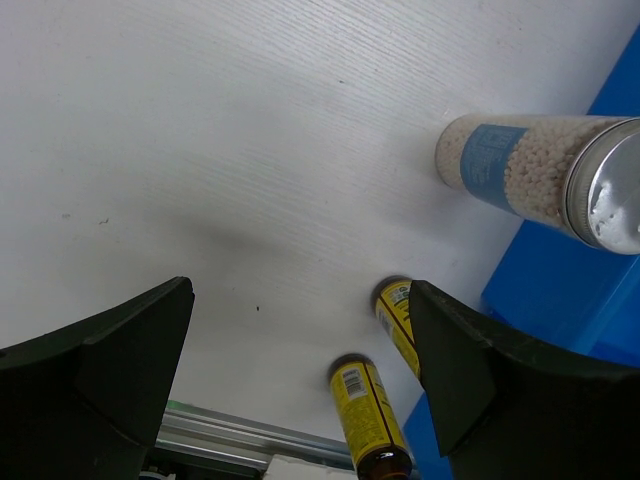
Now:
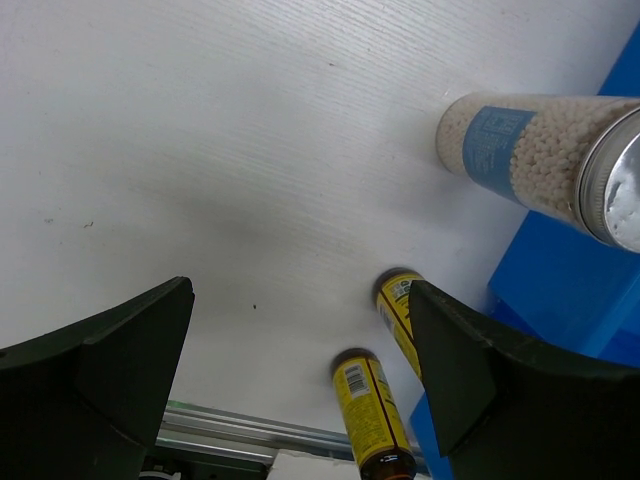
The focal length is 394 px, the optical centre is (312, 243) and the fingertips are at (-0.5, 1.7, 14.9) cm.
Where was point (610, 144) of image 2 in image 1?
[592, 154]
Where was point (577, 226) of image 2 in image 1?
[565, 230]
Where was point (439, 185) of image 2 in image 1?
[438, 198]
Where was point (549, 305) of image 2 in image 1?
[540, 311]
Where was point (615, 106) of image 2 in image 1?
[597, 123]
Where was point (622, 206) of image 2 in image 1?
[603, 209]
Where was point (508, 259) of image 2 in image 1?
[502, 270]
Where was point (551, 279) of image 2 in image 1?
[542, 287]
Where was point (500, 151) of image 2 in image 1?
[495, 163]
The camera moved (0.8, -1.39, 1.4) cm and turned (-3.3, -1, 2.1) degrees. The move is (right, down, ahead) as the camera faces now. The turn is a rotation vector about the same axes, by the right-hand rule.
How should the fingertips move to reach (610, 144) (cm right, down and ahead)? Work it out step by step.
Match in image 1: (592, 154)
Lens distortion: small
Corrected for the turn = (592, 154) rotated by (3.3, 1, -2.1) degrees = (603, 118)
Disparity in y = 118 - 144 = -26 px
Pixels from centre = 118 - 243 = -125 px
Depth = (focal length * move down - pixels from centre * move ahead) / disparity = (394 * (-1.39) - (-125) * 1.4) / (-26) = (-547.66 - (-175)) / (-26) = -372.66 / (-26) = 14.3 cm
Right of the camera ~ 11.0 cm
Down from the camera ~ -3.6 cm
From the fingertips = (right, down, depth) - fingertips = (11.0, -3.6, 14.3) - (-0.5, 1.7, 14.9) = (11.5, -5.3, -0.6) cm
Would the fingertips close on that exact spot? no
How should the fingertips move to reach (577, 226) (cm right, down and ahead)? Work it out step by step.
Match in image 1: (565, 230)
Lens distortion: small
Corrected for the turn = (565, 230) rotated by (3.3, 1, -2.1) degrees = (575, 197)
Disparity in y = 197 - 226 = -29 px
Pixels from centre = 197 - 243 = -46 px
Depth = (focal length * move down - pixels from centre * move ahead) / disparity = (394 * (-1.39) - (-46) * 1.4) / (-29) = (-547.66 - (-64.4)) / (-29) = -483.26 / (-29) = 16.7 cm
Right of the camera ~ 11.4 cm
Down from the camera ~ -0.7 cm
From the fingertips = (right, down, depth) - fingertips = (11.4, -0.7, 16.7) - (-0.5, 1.7, 14.9) = (11.9, -2.4, 1.8) cm
Would the fingertips close on that exact spot? no
